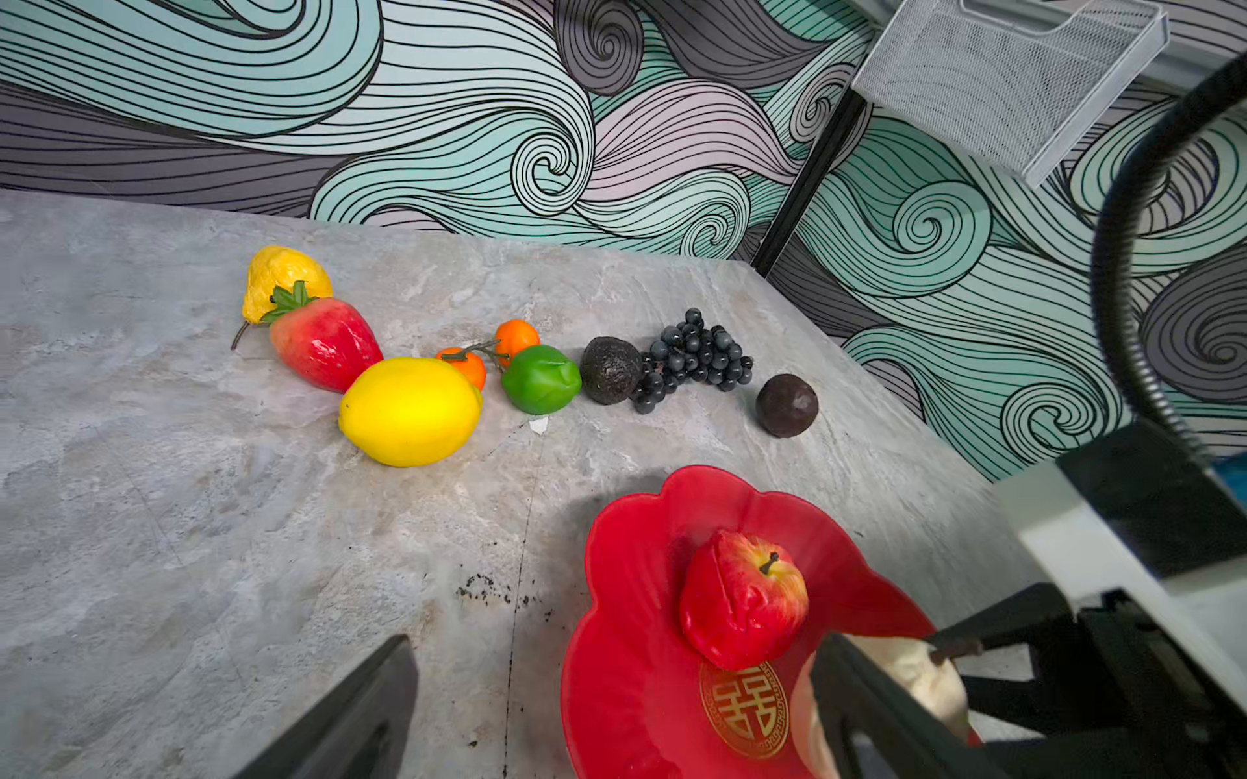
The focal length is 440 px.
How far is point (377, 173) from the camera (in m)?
0.493
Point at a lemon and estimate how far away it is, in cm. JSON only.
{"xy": [409, 412], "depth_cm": 27.1}
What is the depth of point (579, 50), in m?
0.512
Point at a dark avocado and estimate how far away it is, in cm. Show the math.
Position in the image: (612, 358)
Edges: (580, 361), (638, 380)
Size in pixels = √((638 - 580)² + (380 - 361)²) = 61 px
Real size ≈ 5.3 cm
Depth = focal length · real size / size in pixels = 440 · 5.3 / 61 = 38.2 cm
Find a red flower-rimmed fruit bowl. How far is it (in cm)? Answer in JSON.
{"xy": [660, 718], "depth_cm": 24.3}
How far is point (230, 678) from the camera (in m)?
0.198
